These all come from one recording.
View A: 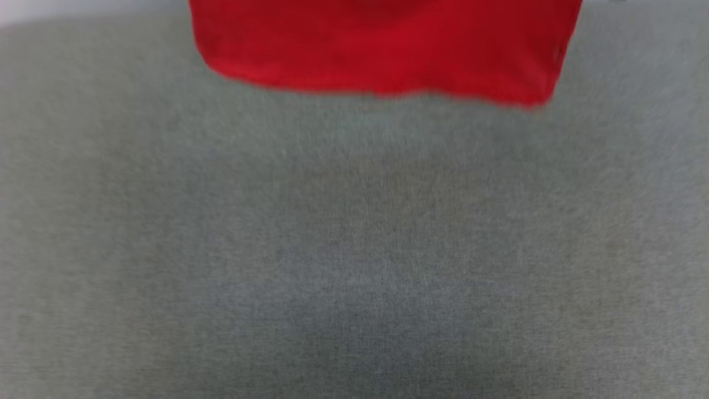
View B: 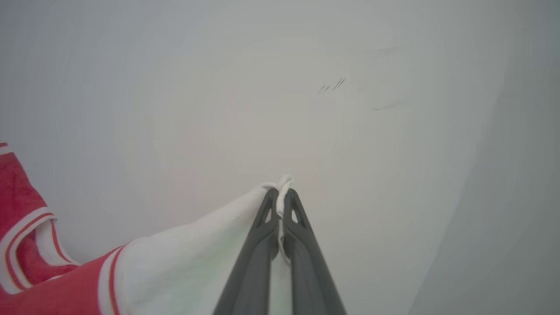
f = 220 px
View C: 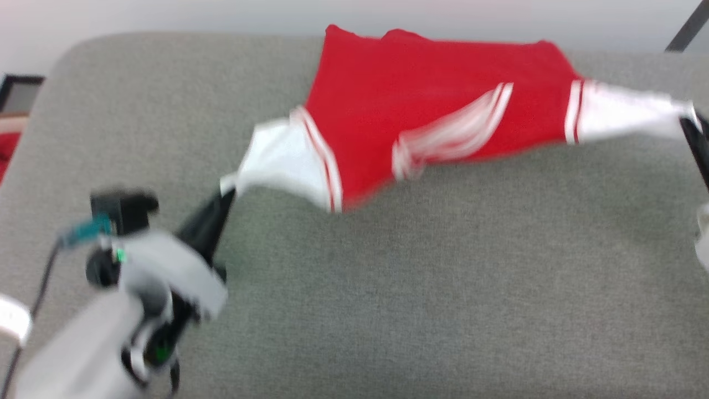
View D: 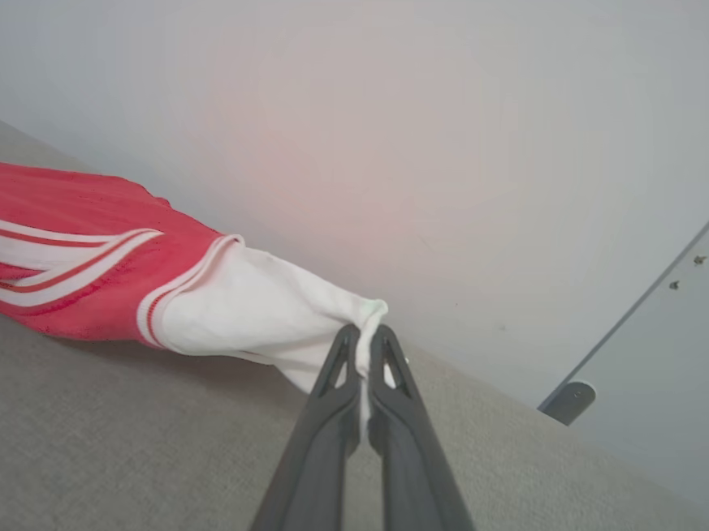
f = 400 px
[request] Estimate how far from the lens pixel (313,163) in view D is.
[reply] 19.3 inches
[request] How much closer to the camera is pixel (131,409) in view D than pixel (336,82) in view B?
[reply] 3.1 inches
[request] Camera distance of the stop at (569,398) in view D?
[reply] 19.8 inches
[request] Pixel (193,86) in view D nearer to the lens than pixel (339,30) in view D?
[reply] no
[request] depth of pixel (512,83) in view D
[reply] 14.6 inches
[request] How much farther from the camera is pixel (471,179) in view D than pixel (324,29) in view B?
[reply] 4.5 inches
